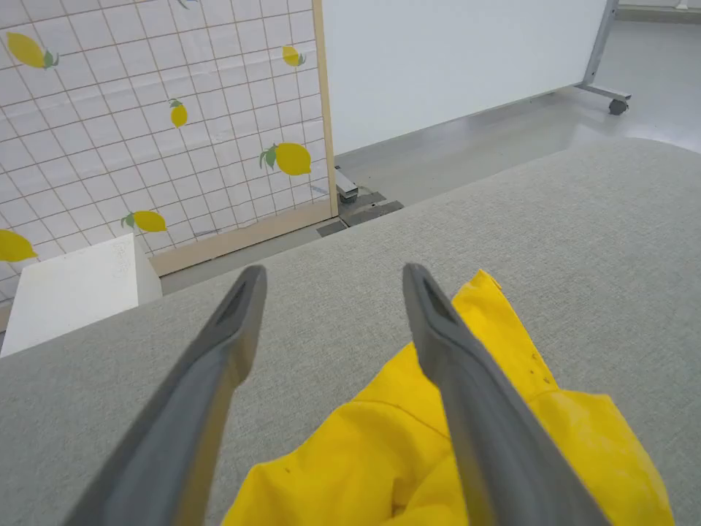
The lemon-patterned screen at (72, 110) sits 536 mm from the camera.
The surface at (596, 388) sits 229 mm from the camera.
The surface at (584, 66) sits 1380 mm from the camera.
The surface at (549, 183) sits 419 mm from the camera.
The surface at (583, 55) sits 1336 mm from the camera.
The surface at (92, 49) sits 502 mm from the camera.
